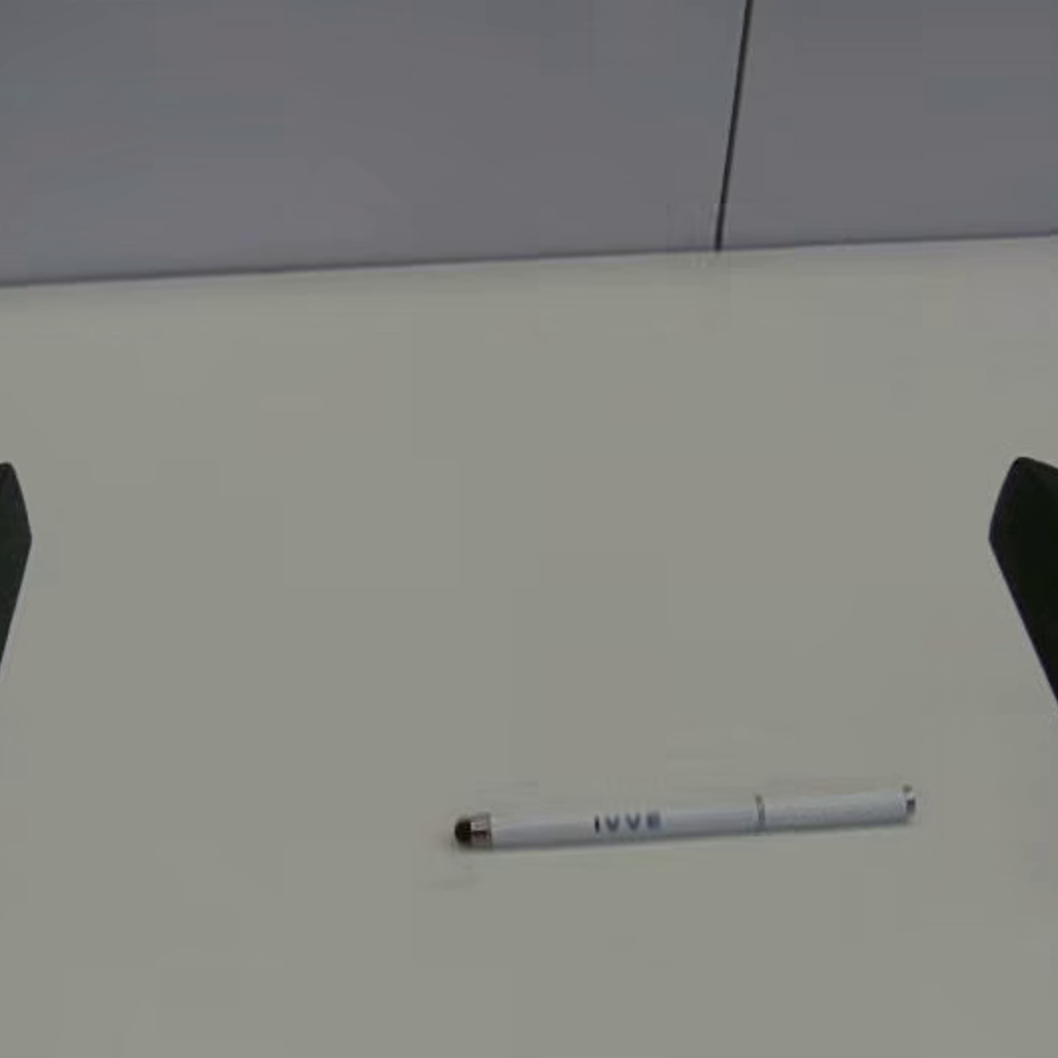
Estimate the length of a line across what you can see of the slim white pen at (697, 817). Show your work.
Physical size ~ 14.2 cm
Opposite edges: (454, 833), (916, 804)
Size in the image = sqrt((916 - 454)**2 + (833 - 804)**2) = 463 px
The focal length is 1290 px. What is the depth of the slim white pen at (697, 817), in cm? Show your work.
Distance from the camera = focal length * physical size / size in the image = 1290 * 14.2 / 463 = 39.6 cm
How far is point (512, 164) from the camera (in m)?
0.60
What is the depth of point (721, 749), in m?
0.42
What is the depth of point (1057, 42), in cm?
56.5
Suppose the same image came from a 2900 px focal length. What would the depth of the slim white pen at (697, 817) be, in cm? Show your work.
Distance from the camera = focal length * physical size / size in the image = 2900 * 14.2 / 463 = 88.9 cm
